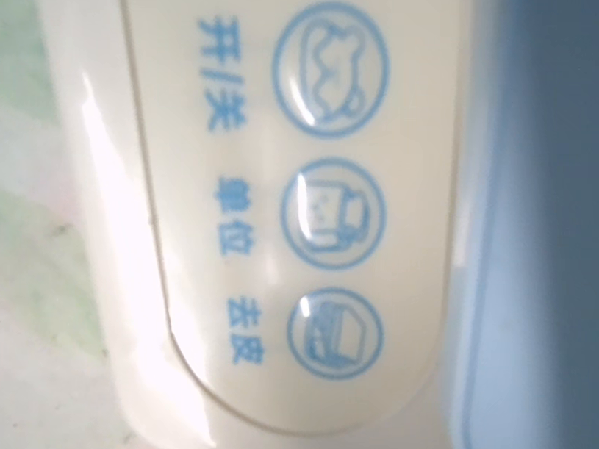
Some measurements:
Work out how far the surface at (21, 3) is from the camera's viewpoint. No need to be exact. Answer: I'd estimate 8 centimeters.
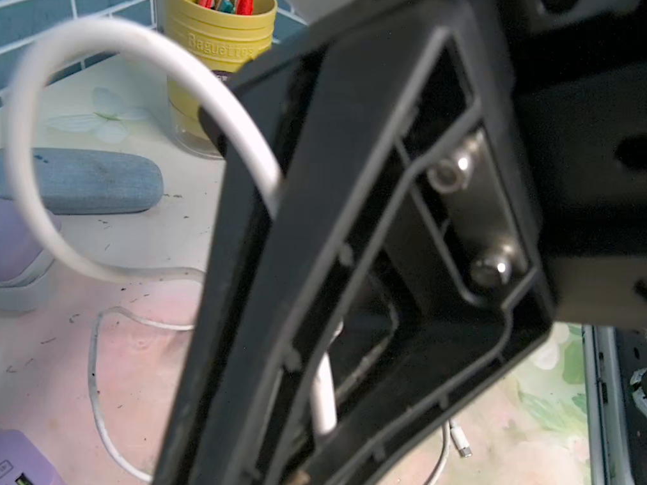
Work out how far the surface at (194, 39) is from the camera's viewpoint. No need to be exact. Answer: I'd estimate 44 centimeters.
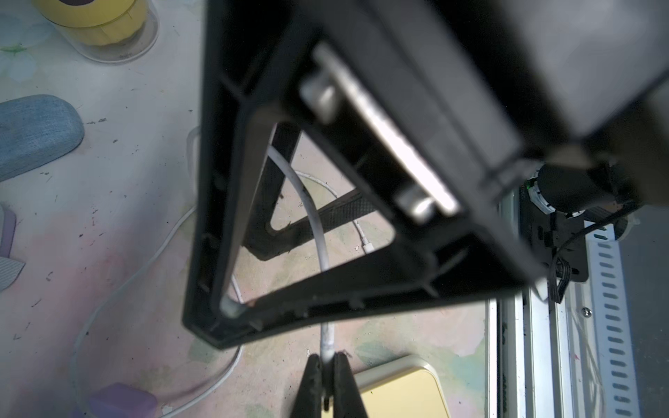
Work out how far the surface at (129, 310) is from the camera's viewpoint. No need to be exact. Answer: I'd estimate 23 centimeters.
